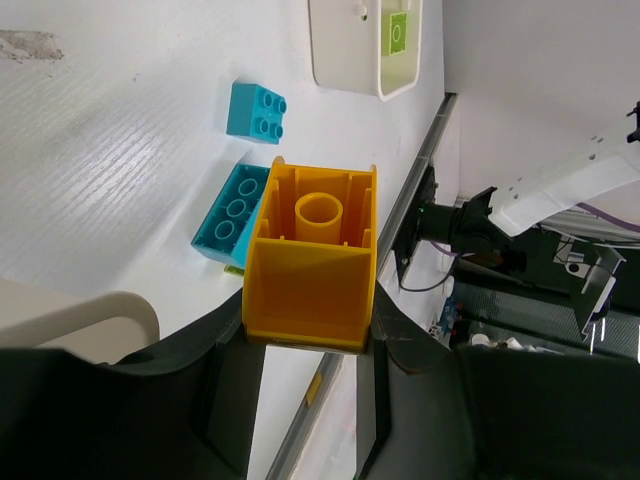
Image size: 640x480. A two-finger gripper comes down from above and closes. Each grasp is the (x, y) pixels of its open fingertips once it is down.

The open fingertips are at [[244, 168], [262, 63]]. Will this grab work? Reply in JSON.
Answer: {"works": false, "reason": "blocked"}

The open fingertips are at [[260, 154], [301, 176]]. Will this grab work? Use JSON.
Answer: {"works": false, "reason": "finger_hits_object"}

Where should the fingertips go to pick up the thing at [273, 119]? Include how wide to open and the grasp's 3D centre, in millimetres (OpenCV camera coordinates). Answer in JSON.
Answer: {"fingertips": [[207, 126], [279, 146]], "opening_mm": 74, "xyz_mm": [-47, -69, 256]}

